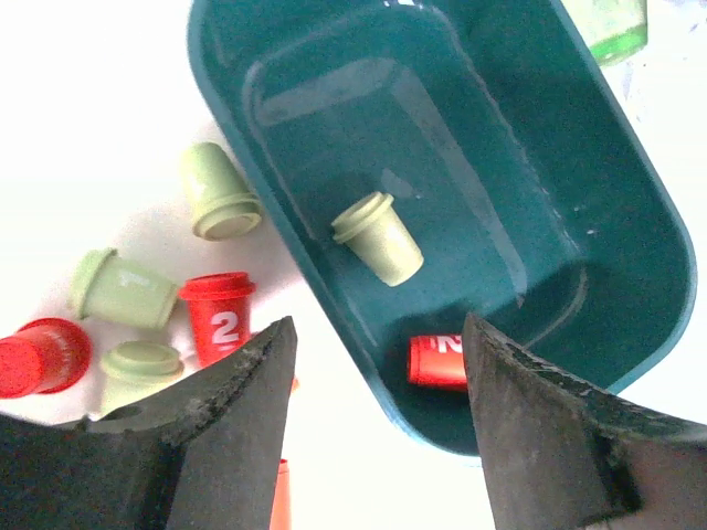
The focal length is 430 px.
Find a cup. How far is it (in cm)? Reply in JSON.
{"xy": [369, 226], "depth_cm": 20.8}
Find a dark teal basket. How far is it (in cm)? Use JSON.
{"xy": [472, 109], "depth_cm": 25.0}
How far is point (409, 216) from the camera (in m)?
0.241
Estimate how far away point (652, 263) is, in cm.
21.5
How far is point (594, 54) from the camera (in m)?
0.206
